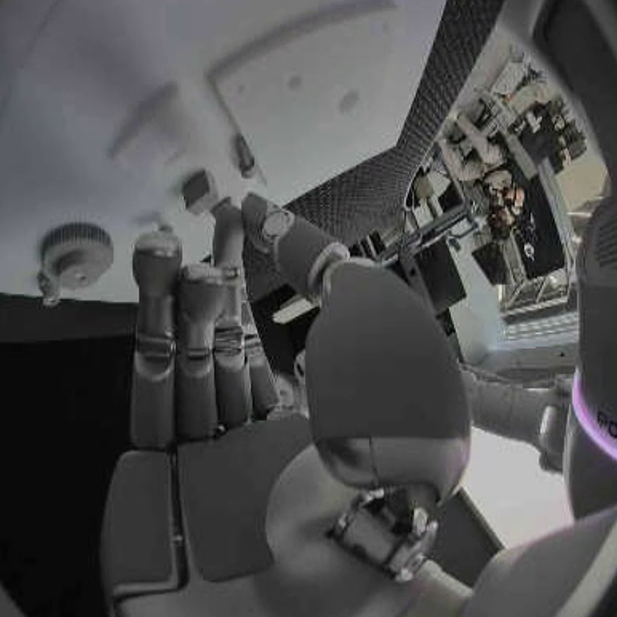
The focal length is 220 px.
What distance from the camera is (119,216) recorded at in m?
0.112

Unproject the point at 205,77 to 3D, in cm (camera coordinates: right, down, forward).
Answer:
(-4.9, -9.2, 7.4)

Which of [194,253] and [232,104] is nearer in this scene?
[232,104]

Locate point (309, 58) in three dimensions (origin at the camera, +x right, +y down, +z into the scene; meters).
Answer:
(0.003, -0.109, 0.086)

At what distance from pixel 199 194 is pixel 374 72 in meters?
0.140

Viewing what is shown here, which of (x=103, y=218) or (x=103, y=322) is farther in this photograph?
(x=103, y=322)

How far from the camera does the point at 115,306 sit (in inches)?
8.58

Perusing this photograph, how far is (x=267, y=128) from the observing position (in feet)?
0.398

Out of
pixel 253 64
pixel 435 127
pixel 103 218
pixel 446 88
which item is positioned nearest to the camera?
pixel 253 64

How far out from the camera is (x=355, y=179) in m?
0.268

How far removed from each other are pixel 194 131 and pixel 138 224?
0.277 ft

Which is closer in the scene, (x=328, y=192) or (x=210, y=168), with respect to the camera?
(x=210, y=168)

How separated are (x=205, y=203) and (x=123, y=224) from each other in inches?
2.85

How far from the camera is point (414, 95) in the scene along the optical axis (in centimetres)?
14.8

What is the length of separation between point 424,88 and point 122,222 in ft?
0.949

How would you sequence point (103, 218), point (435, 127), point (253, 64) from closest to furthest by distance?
point (253, 64), point (103, 218), point (435, 127)

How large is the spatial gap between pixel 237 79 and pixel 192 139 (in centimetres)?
4.0

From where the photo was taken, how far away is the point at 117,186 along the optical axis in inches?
3.63

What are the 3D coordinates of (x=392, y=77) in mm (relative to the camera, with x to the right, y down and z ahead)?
(68, -138, 120)

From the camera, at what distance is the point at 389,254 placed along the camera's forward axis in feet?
3.546

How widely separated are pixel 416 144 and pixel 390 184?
88 mm

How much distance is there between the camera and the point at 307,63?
8.9 centimetres

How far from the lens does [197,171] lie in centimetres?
12.1
